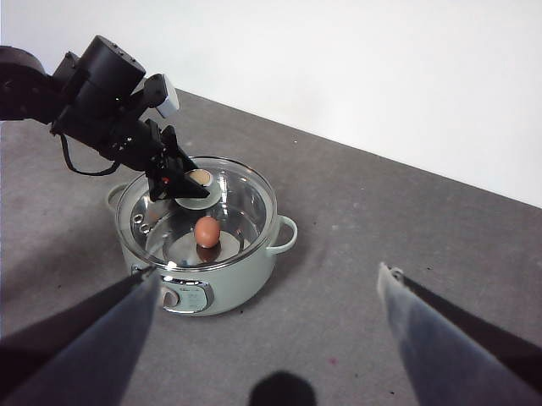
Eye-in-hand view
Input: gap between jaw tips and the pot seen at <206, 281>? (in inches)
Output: 15.8 inches
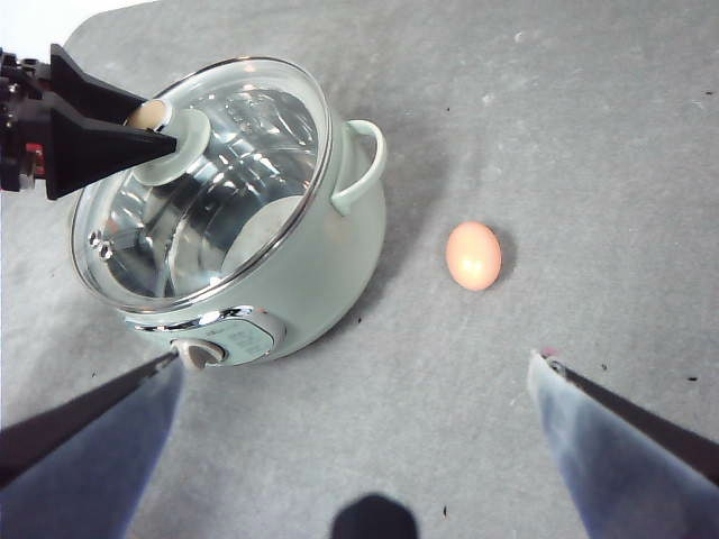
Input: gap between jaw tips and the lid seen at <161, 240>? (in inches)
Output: 15.4 inches
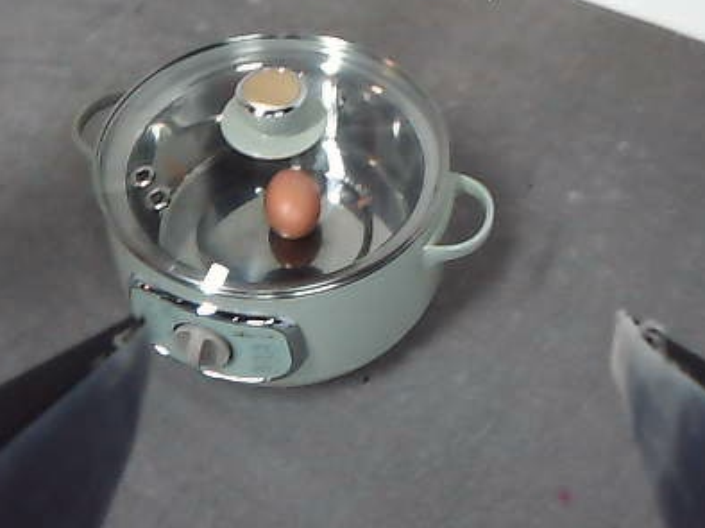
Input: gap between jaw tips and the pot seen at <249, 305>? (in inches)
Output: 14.4 inches
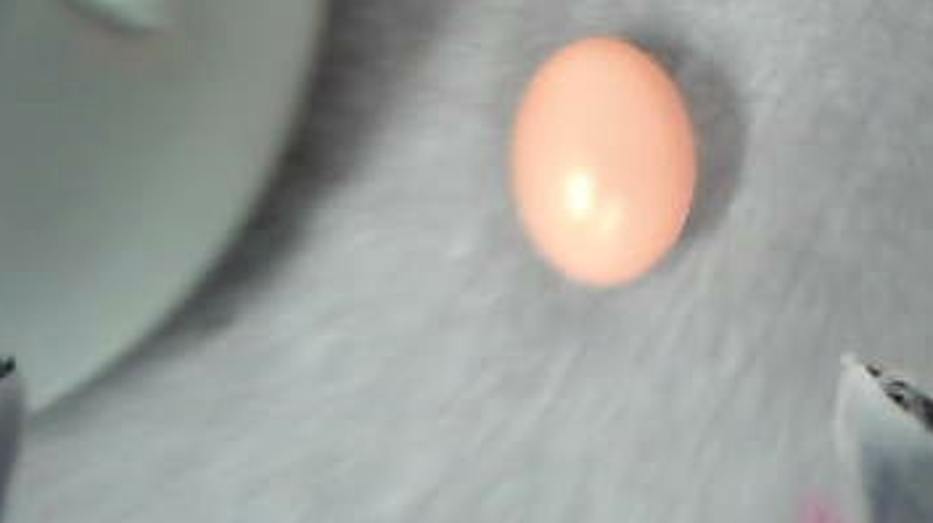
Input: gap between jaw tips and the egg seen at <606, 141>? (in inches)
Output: 5.6 inches
